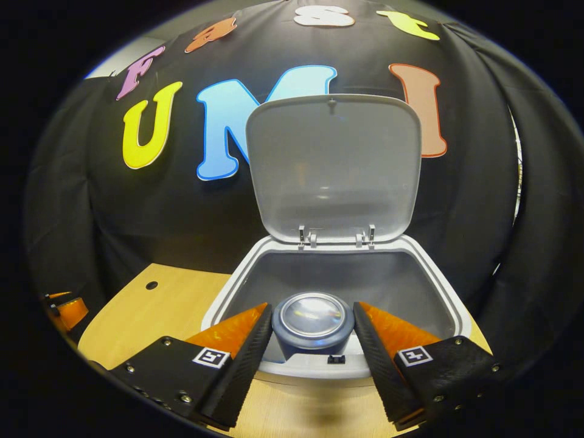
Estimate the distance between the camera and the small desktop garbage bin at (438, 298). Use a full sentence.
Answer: From the lens, the small desktop garbage bin at (438, 298) is about 0.125 m away.
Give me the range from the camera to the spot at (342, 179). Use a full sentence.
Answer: The camera sees the spot at (342, 179) at a depth of 0.207 m.
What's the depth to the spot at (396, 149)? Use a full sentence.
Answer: The spot at (396, 149) lies at roughly 0.175 m from the camera.
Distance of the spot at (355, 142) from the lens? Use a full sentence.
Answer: Judging by eye, the spot at (355, 142) is 0.182 m from the camera.
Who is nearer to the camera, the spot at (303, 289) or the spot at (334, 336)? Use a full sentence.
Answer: Of the two, the spot at (303, 289) and the spot at (334, 336), the one nearest the camera is the spot at (334, 336).
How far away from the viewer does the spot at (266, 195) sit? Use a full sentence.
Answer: The distance from the camera to the spot at (266, 195) is 0.231 m.
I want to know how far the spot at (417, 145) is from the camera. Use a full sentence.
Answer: The spot at (417, 145) is at a depth of 0.167 m.
